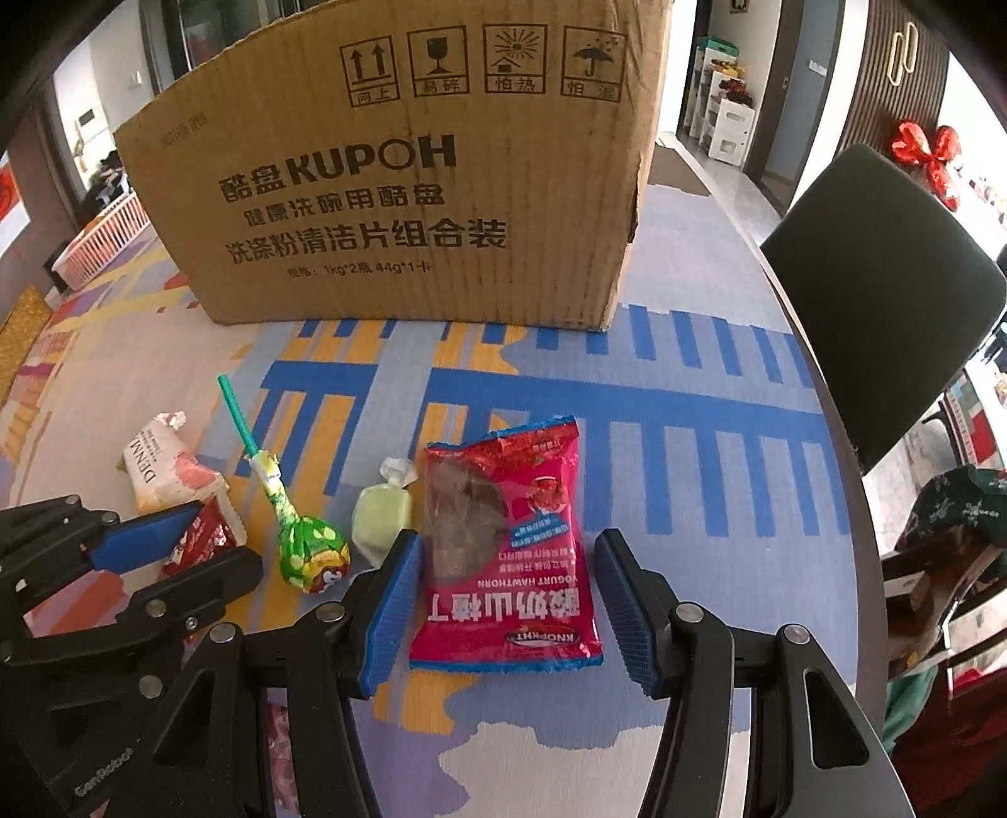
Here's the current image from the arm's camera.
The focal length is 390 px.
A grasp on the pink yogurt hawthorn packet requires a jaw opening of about 0.05 m.
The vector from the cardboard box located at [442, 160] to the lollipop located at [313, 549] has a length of 0.13 m.
